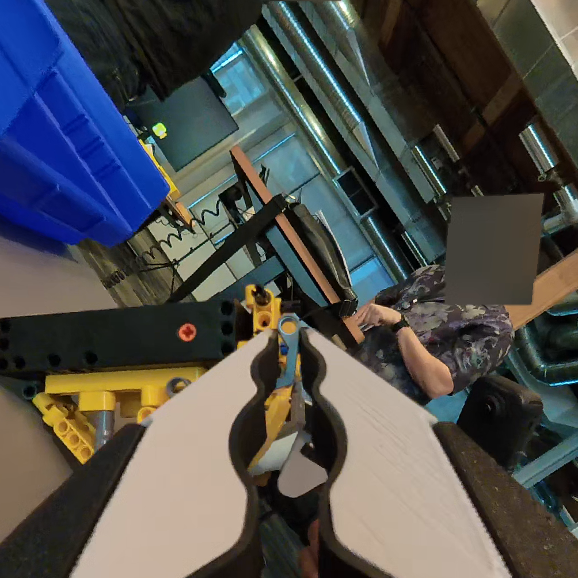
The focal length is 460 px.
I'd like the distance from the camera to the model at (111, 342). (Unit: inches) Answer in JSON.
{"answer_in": 7.3}
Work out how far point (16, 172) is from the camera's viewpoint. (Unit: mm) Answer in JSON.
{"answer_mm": 267}
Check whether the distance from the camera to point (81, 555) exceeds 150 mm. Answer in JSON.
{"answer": false}
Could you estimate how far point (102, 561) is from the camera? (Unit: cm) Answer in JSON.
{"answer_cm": 6.2}
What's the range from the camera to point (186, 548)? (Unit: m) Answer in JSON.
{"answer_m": 0.063}
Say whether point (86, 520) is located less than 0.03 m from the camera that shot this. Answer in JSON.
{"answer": false}
